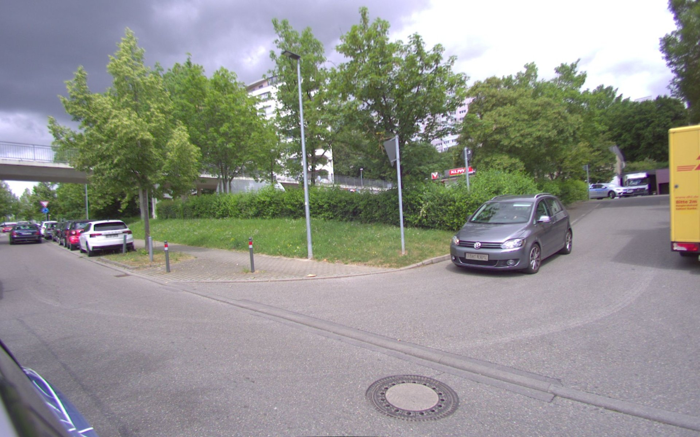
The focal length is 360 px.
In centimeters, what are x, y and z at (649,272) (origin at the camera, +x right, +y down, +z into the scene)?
(583, 102, 696)

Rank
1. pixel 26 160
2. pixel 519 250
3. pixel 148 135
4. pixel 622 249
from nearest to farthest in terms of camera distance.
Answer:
pixel 519 250 < pixel 622 249 < pixel 148 135 < pixel 26 160

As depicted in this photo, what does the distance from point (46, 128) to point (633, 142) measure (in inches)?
3750

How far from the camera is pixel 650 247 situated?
29.8 ft

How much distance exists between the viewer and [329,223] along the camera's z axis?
611 inches

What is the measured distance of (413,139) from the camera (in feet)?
42.5

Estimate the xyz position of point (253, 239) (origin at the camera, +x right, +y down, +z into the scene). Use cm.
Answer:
(-360, 85, 1433)

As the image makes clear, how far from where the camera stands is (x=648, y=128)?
238 ft

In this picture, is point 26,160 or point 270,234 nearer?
point 270,234

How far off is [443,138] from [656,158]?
85228 mm

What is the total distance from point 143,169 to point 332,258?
8045 mm

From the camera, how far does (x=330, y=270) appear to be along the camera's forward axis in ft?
30.2

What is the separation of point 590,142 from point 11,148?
37460 millimetres

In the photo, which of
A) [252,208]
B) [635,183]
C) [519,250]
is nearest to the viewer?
[519,250]

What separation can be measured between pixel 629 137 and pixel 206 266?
92.5 m

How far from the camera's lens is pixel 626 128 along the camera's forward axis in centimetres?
7620

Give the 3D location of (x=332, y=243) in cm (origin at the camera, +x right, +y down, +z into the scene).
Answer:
(-39, 84, 1184)

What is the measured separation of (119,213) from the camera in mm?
42151

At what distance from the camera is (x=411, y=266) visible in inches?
348

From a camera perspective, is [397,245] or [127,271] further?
[127,271]

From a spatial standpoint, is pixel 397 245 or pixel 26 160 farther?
pixel 26 160

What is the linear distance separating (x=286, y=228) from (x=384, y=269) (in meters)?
7.66

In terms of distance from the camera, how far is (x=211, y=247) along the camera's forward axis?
15.8 metres
